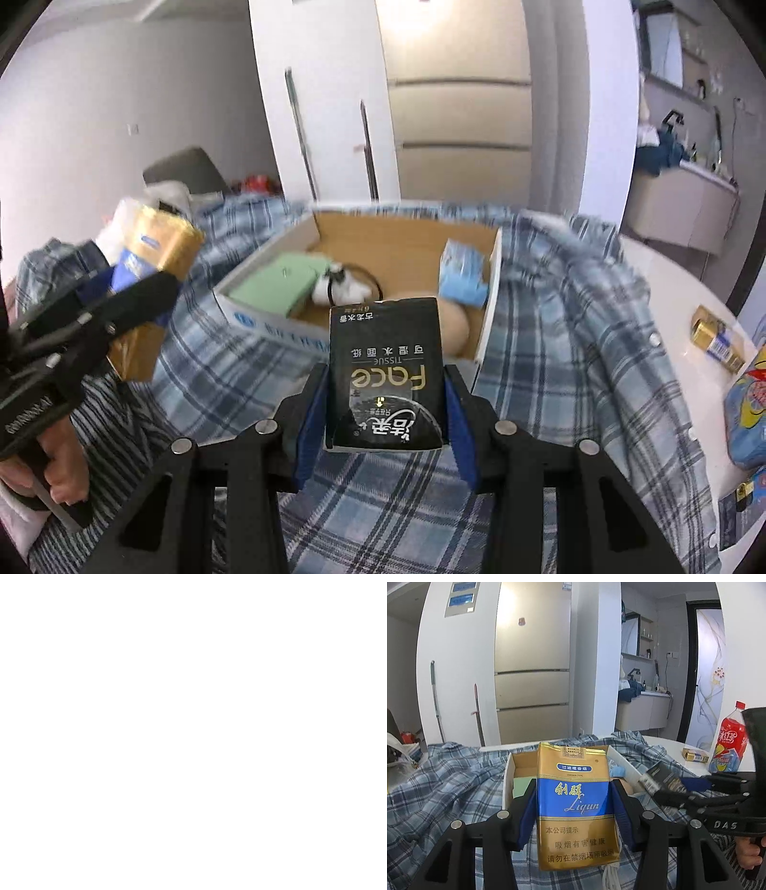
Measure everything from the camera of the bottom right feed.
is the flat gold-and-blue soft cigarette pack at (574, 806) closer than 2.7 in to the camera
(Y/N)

N.

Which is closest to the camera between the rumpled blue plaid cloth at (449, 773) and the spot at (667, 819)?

spot at (667, 819)

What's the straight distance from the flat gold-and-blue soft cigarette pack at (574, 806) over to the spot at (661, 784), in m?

0.128

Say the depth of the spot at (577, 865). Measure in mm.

77

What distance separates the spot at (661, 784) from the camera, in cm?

17.4

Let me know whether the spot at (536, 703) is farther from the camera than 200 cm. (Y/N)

N.

